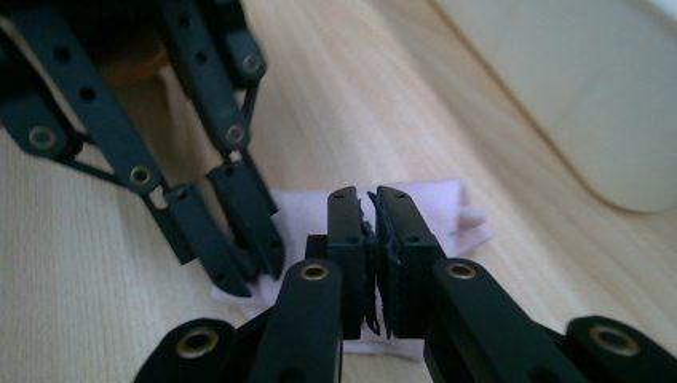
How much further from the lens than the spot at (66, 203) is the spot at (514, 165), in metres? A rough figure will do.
0.03 m
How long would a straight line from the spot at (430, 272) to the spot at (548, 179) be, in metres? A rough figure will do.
0.14 m
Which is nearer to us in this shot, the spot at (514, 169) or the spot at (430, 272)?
The spot at (430, 272)
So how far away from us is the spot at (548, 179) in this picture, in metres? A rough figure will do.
0.17 m
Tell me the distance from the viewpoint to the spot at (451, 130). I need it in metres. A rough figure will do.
0.19 m
